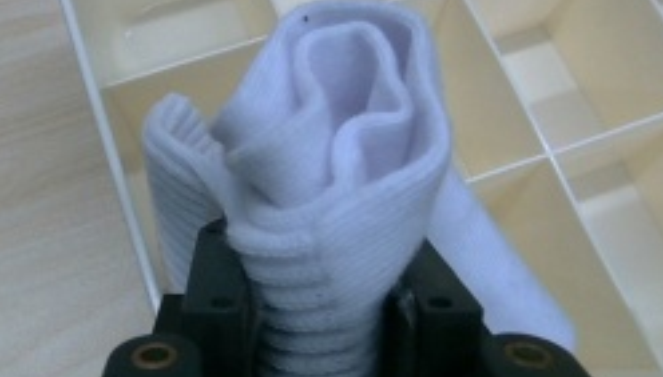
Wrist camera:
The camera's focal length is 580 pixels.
Can you tell me whether the surface at <129, 105> or the surface at <466, 151> is closer to the camera?
[1] the surface at <466, 151>
[2] the surface at <129, 105>
2

Is the surface at <538, 193> in excess of 27 cm from the lens?
[1] Yes
[2] No
2

Give me the range from the camera to the surface at <509, 49>.
[1] 46.0 cm
[2] 24.7 cm
2

Of the surface at <78, 100> and the surface at <541, 375>, which lies nearer to the camera?
[1] the surface at <541, 375>
[2] the surface at <78, 100>
1

How far back from the lens is the surface at <584, 188>?
[1] 12.6 cm
[2] 23.1 cm
2

What is the direct line distance between the surface at <541, 375> and the surface at <584, 188>?
[1] 26.9 cm
[2] 17.8 cm
[3] 40.8 cm
2

Estimate the true distance between the surface at <509, 49> and the surface at <78, 100>.
[1] 37.8 cm
[2] 17.2 cm
[3] 7.8 cm
[4] 83.2 cm
2

